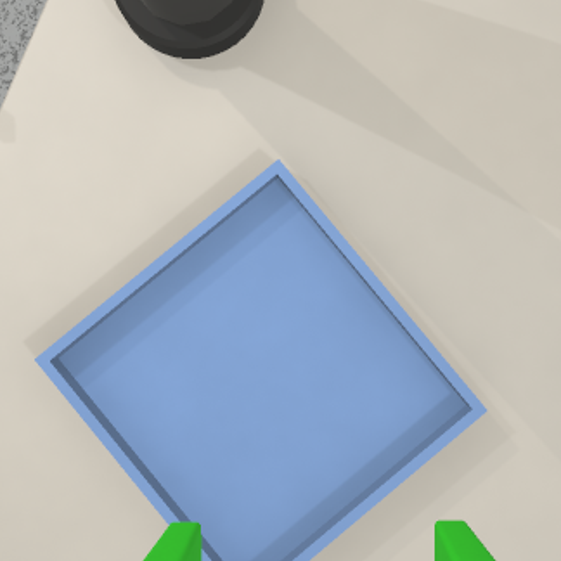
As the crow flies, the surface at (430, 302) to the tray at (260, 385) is 11 cm.
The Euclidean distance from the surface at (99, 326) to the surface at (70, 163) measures 10 cm.
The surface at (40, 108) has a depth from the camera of 40 cm.
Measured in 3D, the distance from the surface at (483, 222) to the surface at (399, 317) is 8 cm.
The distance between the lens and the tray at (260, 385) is 39 cm.
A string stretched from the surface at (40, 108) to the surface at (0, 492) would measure 23 cm.
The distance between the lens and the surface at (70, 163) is 40 cm.
